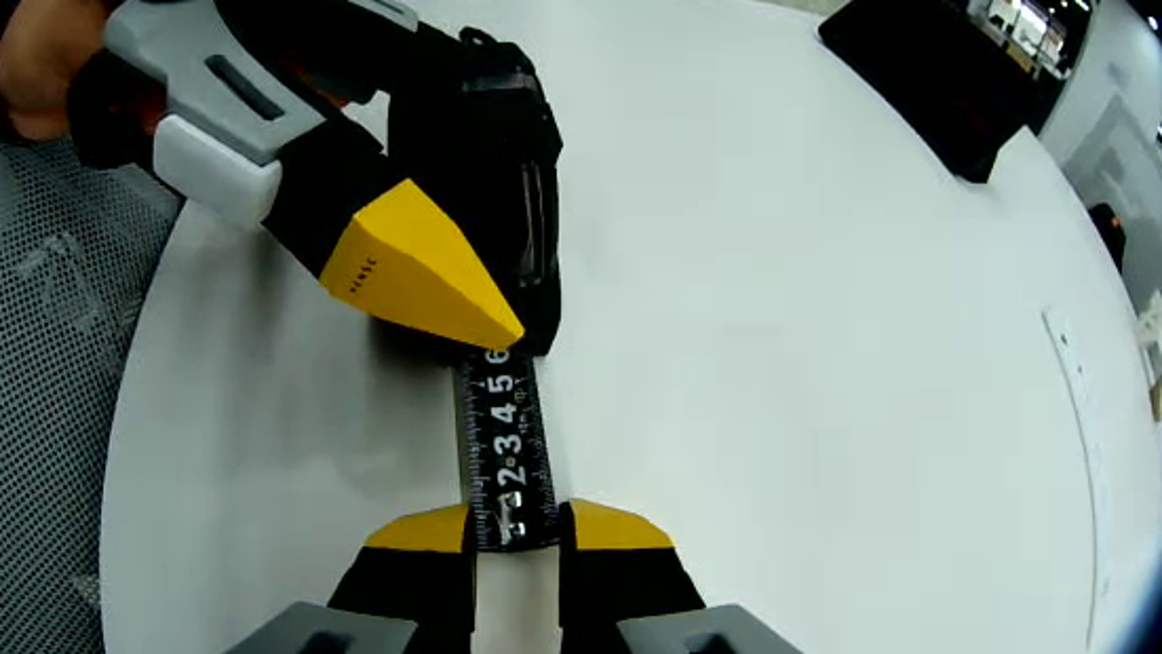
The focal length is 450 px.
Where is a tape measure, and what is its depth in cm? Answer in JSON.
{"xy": [511, 496], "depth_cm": 10.7}
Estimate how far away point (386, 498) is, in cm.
13.0
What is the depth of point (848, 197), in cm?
20.2
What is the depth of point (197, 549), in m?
0.112
